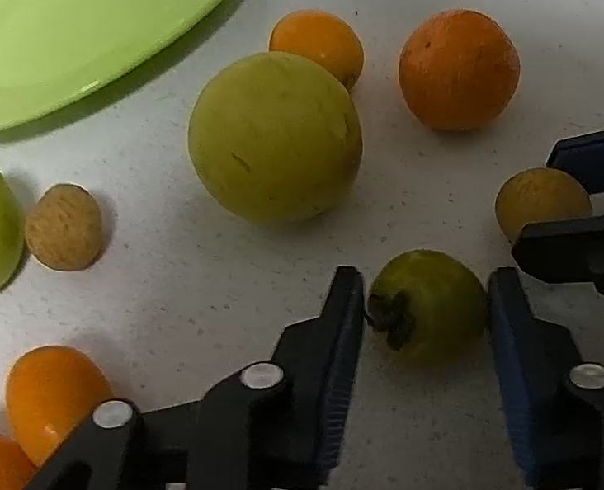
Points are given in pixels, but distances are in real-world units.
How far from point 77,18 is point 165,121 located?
0.389 feet

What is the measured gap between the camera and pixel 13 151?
0.670 ft

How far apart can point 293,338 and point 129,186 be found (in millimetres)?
108

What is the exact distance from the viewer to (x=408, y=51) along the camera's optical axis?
0.153 metres

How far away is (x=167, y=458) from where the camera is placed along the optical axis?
79 millimetres

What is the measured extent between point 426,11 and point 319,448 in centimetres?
20.1

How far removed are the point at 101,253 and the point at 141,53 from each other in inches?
3.32

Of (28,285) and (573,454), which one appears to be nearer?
(573,454)

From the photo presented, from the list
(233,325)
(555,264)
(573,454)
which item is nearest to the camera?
(573,454)

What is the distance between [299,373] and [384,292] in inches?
1.48

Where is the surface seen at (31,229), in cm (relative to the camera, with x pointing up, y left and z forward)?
(0.1, 8.8, 14.7)

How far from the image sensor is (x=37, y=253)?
5.87 inches

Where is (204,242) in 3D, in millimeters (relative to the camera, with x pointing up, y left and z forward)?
(0, 32, 163)

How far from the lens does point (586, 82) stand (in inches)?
6.72

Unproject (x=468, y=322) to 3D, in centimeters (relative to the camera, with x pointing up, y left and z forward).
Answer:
(-1.9, -3.8, 11.4)

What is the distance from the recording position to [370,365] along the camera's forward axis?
0.132m

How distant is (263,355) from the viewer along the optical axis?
13.9cm

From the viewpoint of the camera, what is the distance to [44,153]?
199 millimetres

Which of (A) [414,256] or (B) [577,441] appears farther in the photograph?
(A) [414,256]

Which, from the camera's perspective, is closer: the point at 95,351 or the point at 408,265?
the point at 408,265

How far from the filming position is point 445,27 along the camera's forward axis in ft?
0.472

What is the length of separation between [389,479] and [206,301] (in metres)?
0.072

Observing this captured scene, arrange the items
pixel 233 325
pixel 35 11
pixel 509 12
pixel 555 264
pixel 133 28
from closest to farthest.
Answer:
pixel 555 264, pixel 233 325, pixel 509 12, pixel 133 28, pixel 35 11
